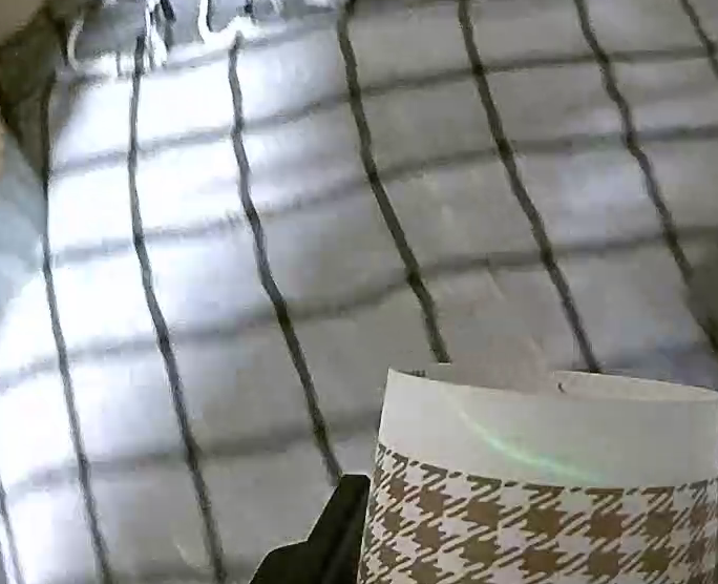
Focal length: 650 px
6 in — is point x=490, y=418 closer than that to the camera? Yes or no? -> Yes.
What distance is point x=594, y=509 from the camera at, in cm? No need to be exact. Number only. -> 7
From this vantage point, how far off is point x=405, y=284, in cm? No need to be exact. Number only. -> 28
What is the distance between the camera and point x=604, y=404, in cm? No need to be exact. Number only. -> 7
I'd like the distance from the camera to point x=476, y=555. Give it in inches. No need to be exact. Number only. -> 3
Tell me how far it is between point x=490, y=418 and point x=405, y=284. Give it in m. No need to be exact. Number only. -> 0.20
